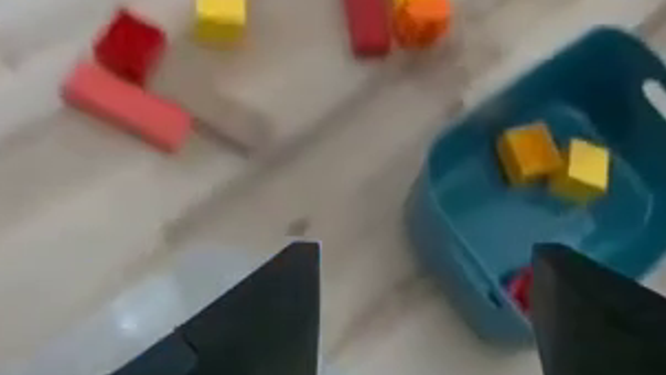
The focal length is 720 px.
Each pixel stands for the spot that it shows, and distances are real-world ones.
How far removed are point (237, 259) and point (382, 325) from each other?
0.095 meters

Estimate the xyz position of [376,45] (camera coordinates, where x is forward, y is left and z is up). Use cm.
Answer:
(48.4, -3.0, 9.8)

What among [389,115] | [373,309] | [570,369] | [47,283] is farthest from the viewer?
[389,115]

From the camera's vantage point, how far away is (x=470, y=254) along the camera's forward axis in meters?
0.385

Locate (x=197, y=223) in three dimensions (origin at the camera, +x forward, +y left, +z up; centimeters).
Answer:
(42.7, 7.9, -2.1)

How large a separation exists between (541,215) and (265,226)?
18.9cm

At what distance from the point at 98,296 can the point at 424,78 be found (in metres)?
0.258

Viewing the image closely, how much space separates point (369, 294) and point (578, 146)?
0.571 feet

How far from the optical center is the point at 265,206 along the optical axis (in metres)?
0.441

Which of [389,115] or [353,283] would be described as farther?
[389,115]

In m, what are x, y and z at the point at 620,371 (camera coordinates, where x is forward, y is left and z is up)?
(0.076, -0.031, -0.020)

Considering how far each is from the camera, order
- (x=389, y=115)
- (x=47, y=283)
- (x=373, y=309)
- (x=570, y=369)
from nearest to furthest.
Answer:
1. (x=570, y=369)
2. (x=47, y=283)
3. (x=373, y=309)
4. (x=389, y=115)

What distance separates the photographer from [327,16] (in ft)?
1.642

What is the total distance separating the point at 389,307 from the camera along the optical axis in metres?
0.439

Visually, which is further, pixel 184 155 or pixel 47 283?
pixel 184 155

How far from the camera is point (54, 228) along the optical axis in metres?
0.406

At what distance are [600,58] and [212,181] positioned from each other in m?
0.273

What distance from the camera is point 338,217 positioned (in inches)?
17.76

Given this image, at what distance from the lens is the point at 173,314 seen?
0.407 meters

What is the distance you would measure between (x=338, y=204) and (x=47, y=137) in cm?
17.7

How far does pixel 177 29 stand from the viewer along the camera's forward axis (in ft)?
1.535

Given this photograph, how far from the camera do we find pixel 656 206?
19.67 inches

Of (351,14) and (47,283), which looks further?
(351,14)
